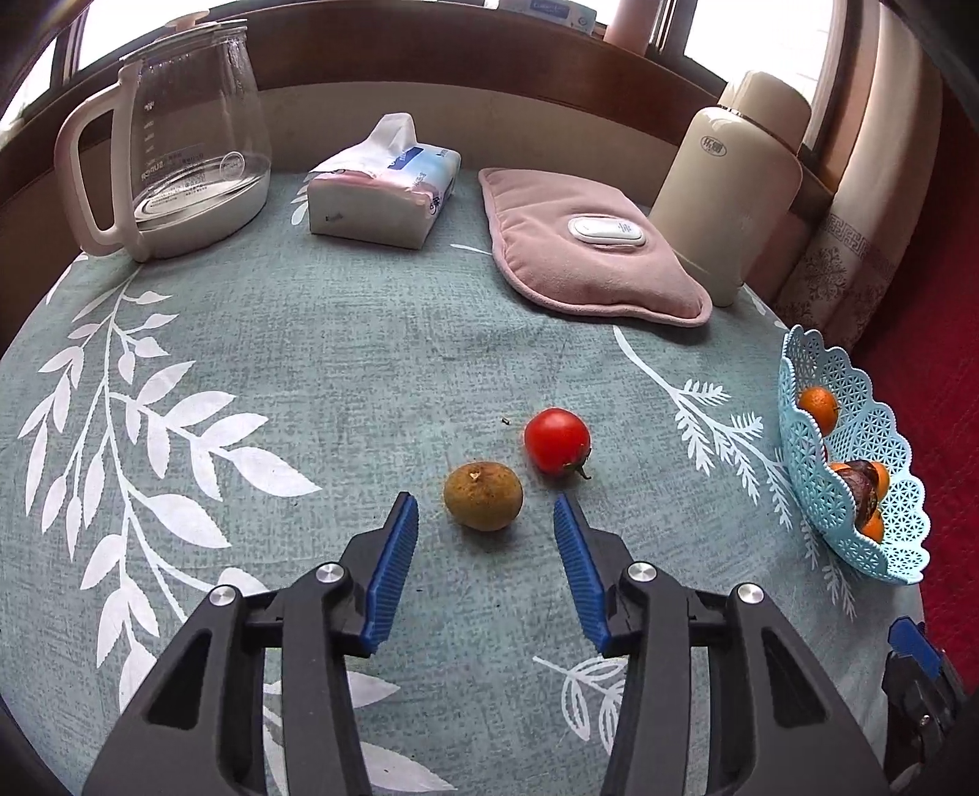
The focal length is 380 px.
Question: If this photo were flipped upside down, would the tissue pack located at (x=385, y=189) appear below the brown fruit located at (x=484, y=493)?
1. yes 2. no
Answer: 1

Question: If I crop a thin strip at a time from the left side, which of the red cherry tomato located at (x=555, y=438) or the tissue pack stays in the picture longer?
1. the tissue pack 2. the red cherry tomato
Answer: 2

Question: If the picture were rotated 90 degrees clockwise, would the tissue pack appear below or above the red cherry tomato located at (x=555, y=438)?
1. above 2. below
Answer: 1

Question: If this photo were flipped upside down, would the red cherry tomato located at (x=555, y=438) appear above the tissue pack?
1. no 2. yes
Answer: 2

